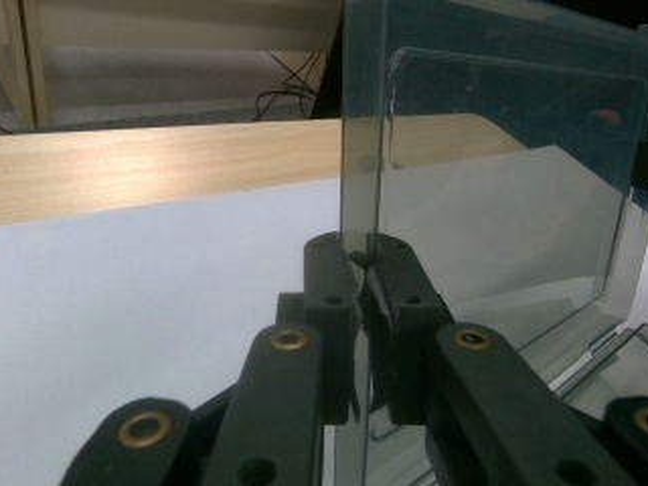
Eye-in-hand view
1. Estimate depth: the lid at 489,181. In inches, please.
roughly 6.9 inches
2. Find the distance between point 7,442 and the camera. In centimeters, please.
roughly 13.5 centimeters
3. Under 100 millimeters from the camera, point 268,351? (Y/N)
Y
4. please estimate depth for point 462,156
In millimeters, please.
roughly 164 millimeters
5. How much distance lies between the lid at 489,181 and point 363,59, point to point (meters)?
roughly 0.100 meters
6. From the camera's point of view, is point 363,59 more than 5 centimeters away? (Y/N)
Y
